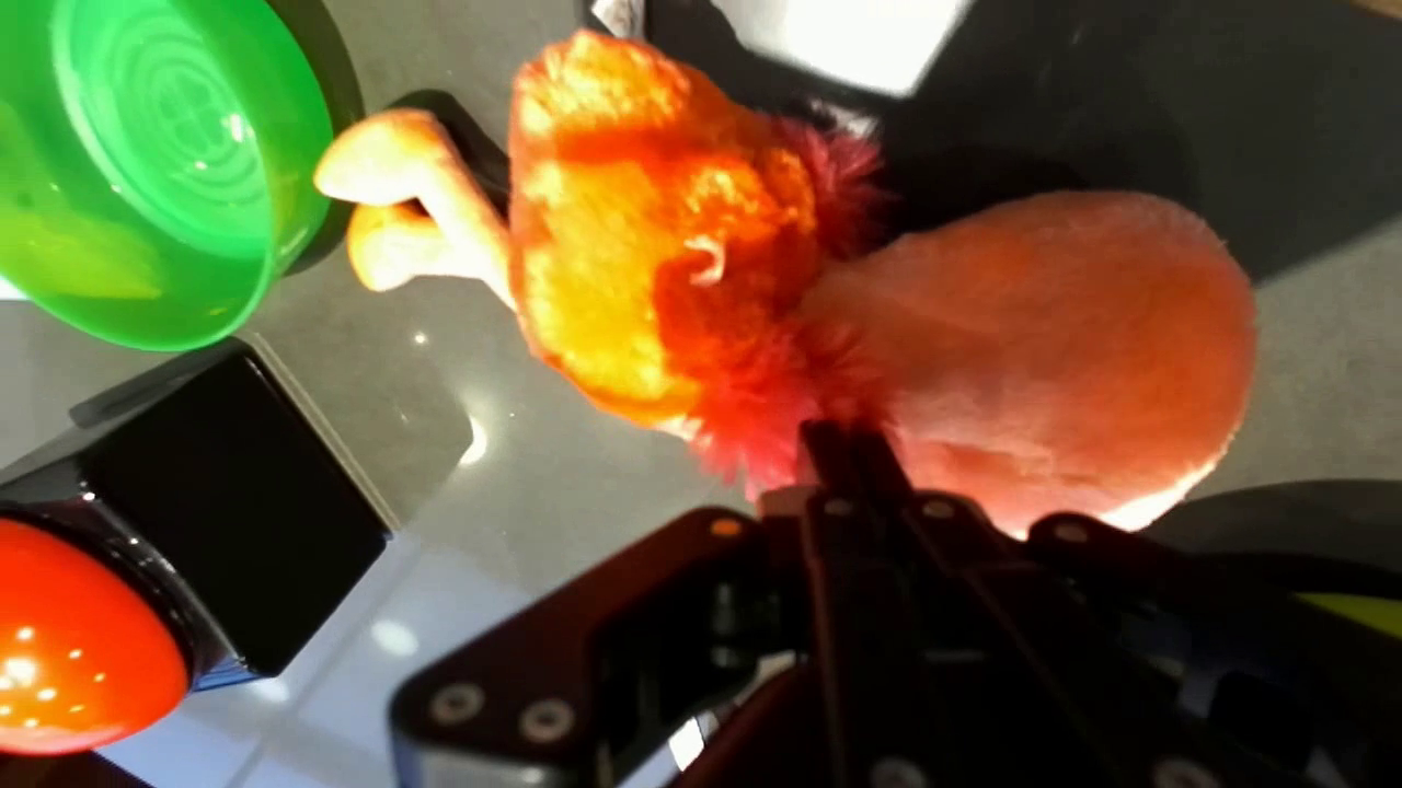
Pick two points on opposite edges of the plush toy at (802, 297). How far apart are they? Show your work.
True size ≈ 22.9 cm
Opposite edges: (326, 155), (1235, 426)
Apparent size = √((1235 − 326)² + (426 − 155)²) = 949 px
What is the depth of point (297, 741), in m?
0.437
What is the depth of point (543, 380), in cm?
27.3
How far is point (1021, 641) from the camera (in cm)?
9.1
